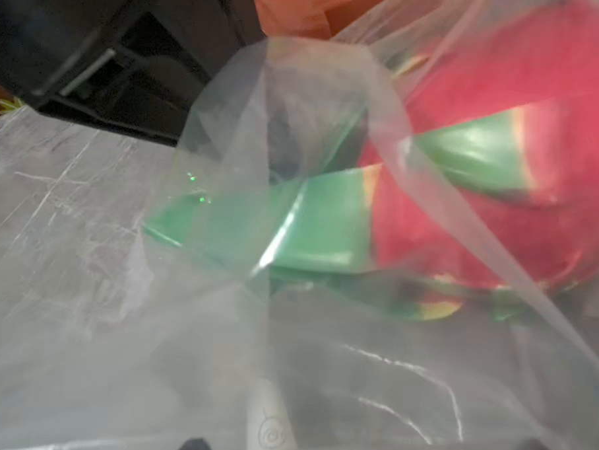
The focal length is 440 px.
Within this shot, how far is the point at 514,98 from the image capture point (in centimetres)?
9.5

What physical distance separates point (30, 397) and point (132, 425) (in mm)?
52

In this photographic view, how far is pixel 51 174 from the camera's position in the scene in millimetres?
311

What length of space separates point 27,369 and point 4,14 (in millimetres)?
174

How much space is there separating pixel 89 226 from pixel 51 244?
0.067 ft

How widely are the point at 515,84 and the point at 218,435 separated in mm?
147

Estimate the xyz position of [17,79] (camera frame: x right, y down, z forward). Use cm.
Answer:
(-5.3, -2.6, 9.2)

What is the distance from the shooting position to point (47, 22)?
82 mm

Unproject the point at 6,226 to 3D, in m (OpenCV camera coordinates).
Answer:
(-0.168, 0.001, 0.285)

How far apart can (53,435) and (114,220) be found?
10.9 centimetres

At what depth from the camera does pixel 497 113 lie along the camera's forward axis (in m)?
0.094

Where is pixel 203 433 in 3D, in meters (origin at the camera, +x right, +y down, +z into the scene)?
(-0.034, 0.071, 0.172)

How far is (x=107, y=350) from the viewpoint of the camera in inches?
8.18

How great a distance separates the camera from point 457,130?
0.097m

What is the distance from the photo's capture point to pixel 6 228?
28.4 cm

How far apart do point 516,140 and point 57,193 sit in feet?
0.919

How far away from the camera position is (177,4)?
0.107 meters

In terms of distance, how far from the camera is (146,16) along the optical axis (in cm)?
10.4
